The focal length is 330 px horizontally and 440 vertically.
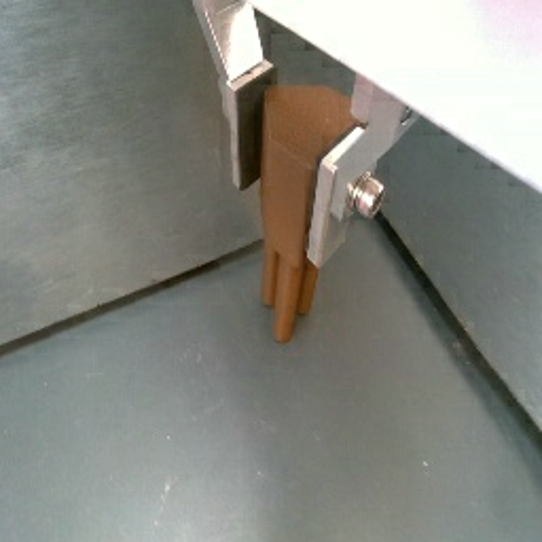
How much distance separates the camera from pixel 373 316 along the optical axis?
205 mm

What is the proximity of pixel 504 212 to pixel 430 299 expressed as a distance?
55 millimetres

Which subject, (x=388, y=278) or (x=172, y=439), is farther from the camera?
(x=388, y=278)

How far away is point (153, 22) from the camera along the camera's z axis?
0.19 m

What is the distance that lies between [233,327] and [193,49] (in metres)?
0.13

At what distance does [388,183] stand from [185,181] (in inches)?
5.53

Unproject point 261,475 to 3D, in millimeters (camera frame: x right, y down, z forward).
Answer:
(-2, 74, 161)

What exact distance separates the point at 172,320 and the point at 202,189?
64 millimetres

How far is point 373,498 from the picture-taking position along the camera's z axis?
0.16 m

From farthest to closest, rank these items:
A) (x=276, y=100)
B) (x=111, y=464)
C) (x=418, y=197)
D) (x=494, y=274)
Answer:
(x=418, y=197) → (x=494, y=274) → (x=111, y=464) → (x=276, y=100)

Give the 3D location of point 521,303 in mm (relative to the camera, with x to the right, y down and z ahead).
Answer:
(135, 12, 173)

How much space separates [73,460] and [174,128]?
146mm

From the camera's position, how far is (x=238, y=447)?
167 millimetres

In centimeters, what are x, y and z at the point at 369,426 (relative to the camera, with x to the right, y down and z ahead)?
(5.5, 6.0, 17.2)

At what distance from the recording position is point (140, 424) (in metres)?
0.17

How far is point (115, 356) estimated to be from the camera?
19.0 centimetres

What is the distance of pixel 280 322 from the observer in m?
0.18

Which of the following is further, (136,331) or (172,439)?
(136,331)

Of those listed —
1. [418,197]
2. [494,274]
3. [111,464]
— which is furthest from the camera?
[418,197]

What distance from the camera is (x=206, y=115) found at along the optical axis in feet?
0.67

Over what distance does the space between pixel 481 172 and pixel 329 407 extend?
0.14 metres

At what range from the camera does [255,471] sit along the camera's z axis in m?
0.16

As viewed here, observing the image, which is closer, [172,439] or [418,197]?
[172,439]
